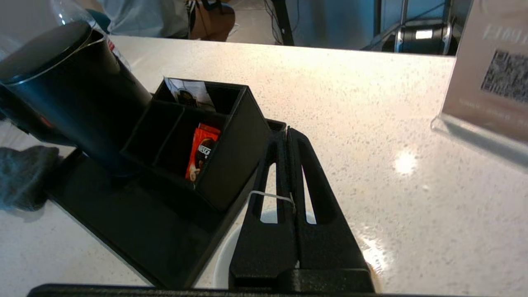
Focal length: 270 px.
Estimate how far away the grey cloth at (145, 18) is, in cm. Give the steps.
True size ~ 31.5 cm
Edges: (109, 18), (188, 18)
Apparent size = 188 - 109 = 79 px
Depth = focal length * true size / apparent size = 270 * 31.5 / 79 = 107.7 cm
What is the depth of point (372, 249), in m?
0.25
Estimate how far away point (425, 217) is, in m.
0.25
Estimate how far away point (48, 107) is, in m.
0.31
